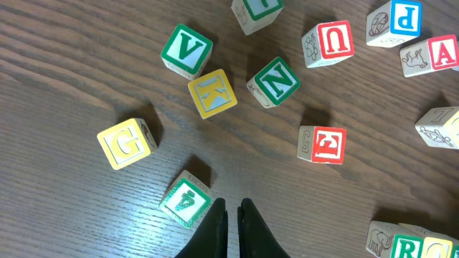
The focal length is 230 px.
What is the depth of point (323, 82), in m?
0.223
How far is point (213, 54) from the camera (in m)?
0.209
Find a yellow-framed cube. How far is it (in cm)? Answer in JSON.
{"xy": [126, 140], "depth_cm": 17.1}
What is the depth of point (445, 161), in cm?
24.3
